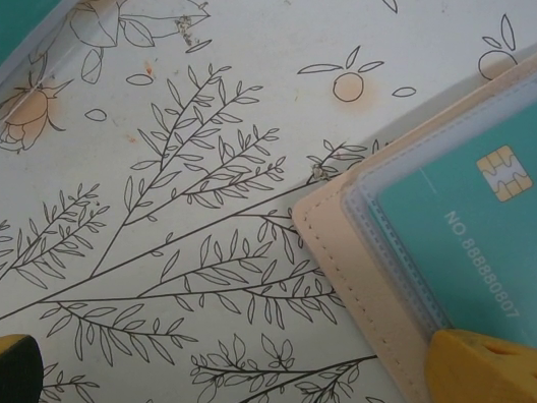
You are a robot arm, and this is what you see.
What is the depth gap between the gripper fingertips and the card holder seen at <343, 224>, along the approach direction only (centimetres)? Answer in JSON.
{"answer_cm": 2.0}
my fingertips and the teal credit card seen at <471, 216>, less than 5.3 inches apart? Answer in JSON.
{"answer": true}
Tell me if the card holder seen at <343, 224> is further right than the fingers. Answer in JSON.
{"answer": true}
